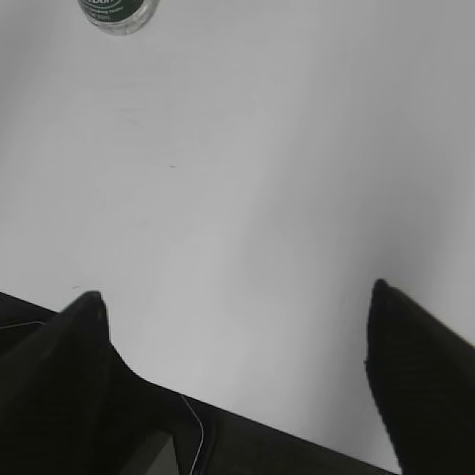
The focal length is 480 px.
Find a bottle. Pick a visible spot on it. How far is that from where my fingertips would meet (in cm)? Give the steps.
Where the fingertips would meet: at (238, 321), depth ≈ 12.1 cm
Bottle: at (118, 15), depth ≈ 39.2 cm
Ahead = object depth − fingertip depth = 39.2 − 12.1 = 27.1 cm
Right of the fingertips ≈ -9.8 cm
Down from the fingertips ≈ -18.9 cm
Total distance = √(ahead² + right² + down²) = √(27.1² + (-9.8)² + (-18.9)²) = 34.5 cm
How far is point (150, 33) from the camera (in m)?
0.427
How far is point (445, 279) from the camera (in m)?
0.387
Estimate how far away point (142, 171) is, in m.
0.405
